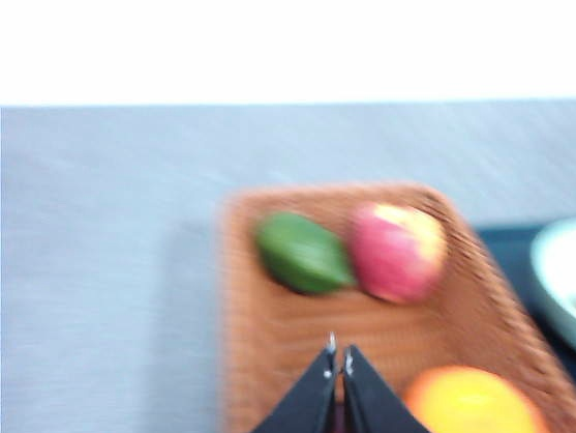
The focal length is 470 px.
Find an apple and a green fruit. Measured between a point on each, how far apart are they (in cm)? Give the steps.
Apple: pixel (396, 242), depth ≈ 34.5 cm
Green fruit: pixel (302, 254), depth ≈ 35.9 cm
Gap across the image ≈ 7.1 cm
Depth gap = 35.9 - 34.5 = 1.4 cm
Distance = √(gap across the image² + depth gap²) = √(7.1² + 1.4²) = 7.2 cm
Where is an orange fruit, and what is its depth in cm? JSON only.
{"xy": [474, 409], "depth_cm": 25.3}
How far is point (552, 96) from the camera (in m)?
0.77
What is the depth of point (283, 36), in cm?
63.5
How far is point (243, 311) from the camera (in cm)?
31.0
